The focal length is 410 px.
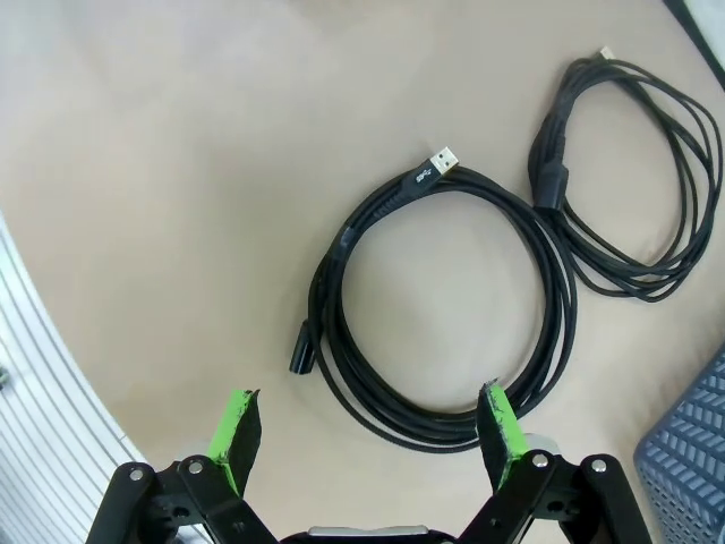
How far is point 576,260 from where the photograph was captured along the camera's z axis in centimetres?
25.5

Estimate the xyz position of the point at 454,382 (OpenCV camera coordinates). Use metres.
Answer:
(0.059, 0.066, 0.256)

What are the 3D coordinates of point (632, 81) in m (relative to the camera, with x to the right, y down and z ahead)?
(0.207, -0.154, 0.240)

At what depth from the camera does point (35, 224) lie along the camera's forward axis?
0.807 feet

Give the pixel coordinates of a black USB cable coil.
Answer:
(337, 253)

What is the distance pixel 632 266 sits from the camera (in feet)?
0.780

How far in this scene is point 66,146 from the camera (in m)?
0.244

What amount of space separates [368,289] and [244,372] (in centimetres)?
9.7

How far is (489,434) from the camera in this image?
117 millimetres

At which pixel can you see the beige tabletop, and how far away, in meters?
(171,170), 0.247 meters

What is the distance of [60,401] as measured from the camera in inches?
15.51

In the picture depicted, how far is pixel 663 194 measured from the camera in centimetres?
25.3

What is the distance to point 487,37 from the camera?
0.247m

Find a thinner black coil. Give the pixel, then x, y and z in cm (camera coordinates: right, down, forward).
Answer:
(552,183), at (11.3, -5.9, 22.3)

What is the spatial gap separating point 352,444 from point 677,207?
1.005 feet

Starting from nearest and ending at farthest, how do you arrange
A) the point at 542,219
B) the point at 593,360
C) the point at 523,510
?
the point at 523,510 → the point at 542,219 → the point at 593,360

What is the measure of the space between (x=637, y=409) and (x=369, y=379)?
0.707 feet

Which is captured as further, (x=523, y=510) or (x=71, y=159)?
(x=71, y=159)

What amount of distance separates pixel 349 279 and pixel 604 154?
20.4 cm

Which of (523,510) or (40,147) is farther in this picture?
(40,147)
